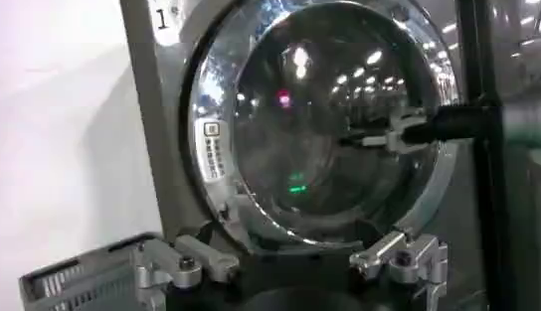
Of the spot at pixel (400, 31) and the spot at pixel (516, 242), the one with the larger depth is the spot at pixel (516, 242).
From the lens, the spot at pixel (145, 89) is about 56 cm away.
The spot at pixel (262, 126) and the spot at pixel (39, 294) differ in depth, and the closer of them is the spot at pixel (262, 126).
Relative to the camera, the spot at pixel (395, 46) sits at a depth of 65 cm.
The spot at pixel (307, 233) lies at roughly 62 cm from the camera.
